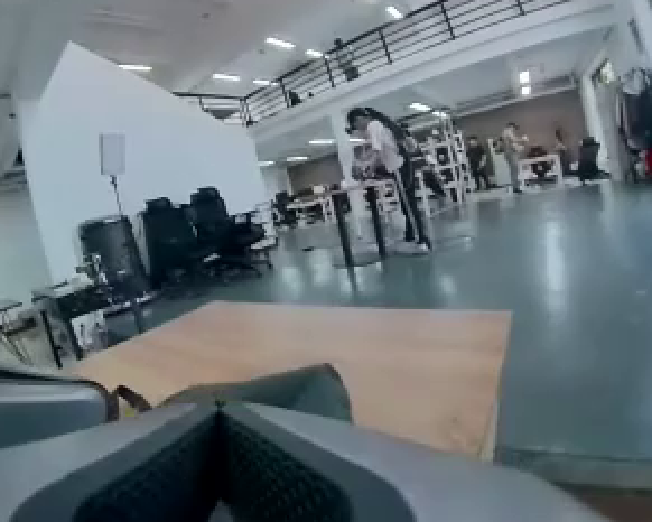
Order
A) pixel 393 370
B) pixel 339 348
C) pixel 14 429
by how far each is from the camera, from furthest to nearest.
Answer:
1. pixel 339 348
2. pixel 393 370
3. pixel 14 429

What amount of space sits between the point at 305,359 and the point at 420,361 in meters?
0.229

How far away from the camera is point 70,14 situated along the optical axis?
1.448 meters

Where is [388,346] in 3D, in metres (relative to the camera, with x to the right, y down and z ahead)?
(0.132, 0.174, 0.711)

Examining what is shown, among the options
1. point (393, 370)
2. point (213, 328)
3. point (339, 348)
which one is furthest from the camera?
point (213, 328)

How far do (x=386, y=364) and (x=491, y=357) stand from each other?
187mm

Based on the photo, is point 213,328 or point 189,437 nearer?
point 189,437

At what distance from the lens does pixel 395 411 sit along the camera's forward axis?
19.79 inches

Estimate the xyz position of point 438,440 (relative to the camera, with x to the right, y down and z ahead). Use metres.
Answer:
(0.154, 0.229, 0.427)

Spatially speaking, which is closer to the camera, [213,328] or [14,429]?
[14,429]

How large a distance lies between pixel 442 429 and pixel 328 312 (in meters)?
0.552

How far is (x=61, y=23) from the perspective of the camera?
1.497 meters

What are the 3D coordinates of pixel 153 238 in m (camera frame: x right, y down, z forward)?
(-1.847, -0.238, 3.313)

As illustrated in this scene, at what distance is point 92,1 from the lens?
4.579 ft

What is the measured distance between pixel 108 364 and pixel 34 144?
299.1 cm

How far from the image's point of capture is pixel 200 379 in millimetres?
667

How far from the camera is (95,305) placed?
1.668 m

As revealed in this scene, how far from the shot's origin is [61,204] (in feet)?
8.440

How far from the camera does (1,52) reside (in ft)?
5.287

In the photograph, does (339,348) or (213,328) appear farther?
(213,328)

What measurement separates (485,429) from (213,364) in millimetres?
558

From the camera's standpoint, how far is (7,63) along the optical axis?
1782 millimetres
